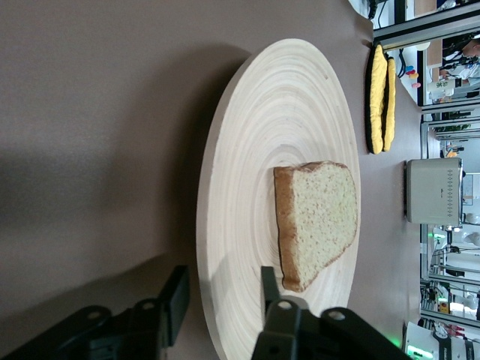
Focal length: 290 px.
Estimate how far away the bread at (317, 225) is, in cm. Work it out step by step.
Real size ≈ 11.4 cm
Edge pixels: (312, 162), (321, 270)
Size in pixels = √((321 − 312)² + (270 − 162)²) = 108 px
Depth = focal length × real size / size in pixels = 290 × 11.4 / 108 = 30.6 cm
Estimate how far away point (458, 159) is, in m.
1.009
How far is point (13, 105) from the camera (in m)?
0.119
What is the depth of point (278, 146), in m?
0.274
